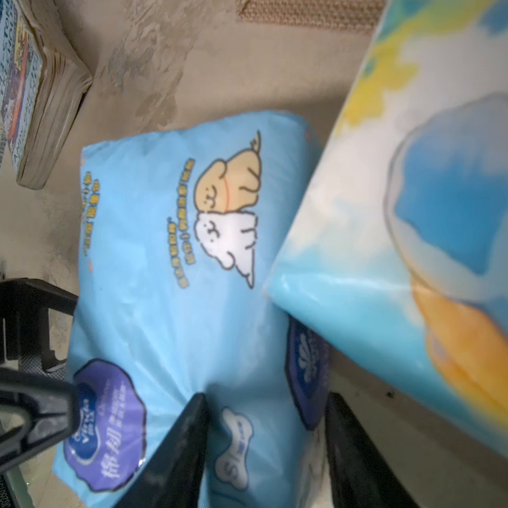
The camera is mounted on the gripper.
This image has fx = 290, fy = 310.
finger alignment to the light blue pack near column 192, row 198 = left by 2.6 centimetres / up by 6.1 centimetres
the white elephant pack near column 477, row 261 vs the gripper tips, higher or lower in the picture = higher
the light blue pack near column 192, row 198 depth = 9.3 centimetres
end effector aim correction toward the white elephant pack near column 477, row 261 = right by 3.5 centimetres / up by 6.5 centimetres
